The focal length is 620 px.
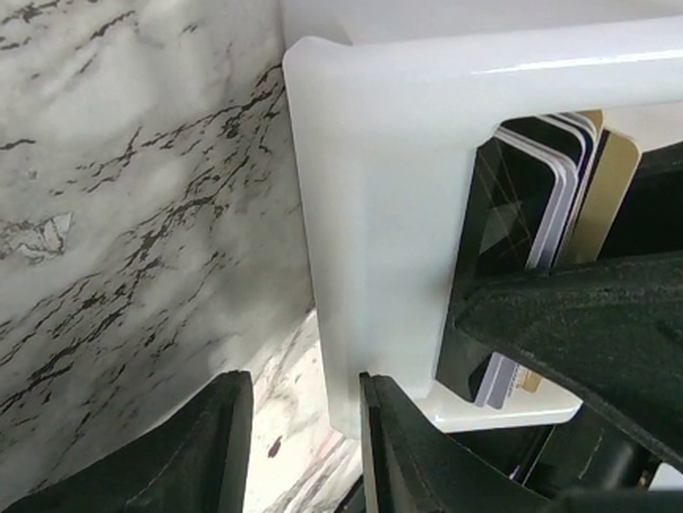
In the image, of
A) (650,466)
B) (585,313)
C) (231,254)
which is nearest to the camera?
(585,313)

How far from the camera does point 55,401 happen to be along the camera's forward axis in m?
0.108

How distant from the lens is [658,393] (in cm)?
12.2

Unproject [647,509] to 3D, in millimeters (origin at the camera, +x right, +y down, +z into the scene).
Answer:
(16, 14, 32)

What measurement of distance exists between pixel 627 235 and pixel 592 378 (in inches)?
1.34

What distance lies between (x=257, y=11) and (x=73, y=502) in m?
0.084

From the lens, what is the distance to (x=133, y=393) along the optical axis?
127mm

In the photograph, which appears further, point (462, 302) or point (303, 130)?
point (462, 302)

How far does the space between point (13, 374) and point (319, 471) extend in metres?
0.198

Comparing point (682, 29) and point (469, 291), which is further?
point (469, 291)

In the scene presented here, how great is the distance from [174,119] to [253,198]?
0.108 ft

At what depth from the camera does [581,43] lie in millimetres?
91

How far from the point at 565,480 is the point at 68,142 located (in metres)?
0.385

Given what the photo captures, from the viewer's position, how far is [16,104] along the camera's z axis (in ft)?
0.262

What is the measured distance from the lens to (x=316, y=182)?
11.0cm

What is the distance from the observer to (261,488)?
0.218m

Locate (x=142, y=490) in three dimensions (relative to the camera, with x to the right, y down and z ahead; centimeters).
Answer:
(-2.5, 3.0, 7.6)

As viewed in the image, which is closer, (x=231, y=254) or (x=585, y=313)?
(x=585, y=313)

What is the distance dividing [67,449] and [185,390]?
3.3cm

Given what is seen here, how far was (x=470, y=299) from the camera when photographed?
0.405ft

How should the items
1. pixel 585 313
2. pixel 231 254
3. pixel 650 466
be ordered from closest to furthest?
pixel 585 313 < pixel 231 254 < pixel 650 466

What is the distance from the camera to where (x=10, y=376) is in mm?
97

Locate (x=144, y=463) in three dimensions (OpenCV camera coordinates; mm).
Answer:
(-28, 30, 86)
